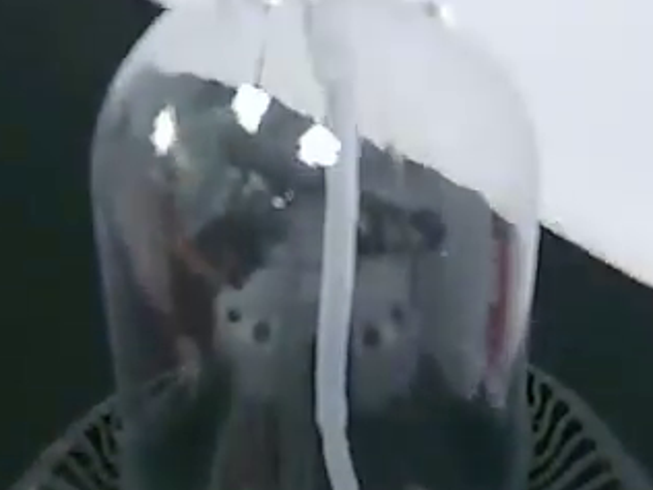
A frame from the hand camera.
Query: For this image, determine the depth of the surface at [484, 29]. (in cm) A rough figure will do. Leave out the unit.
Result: 31
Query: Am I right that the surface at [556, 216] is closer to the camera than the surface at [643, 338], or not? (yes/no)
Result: No
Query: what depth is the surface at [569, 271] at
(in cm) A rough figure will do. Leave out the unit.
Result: 28
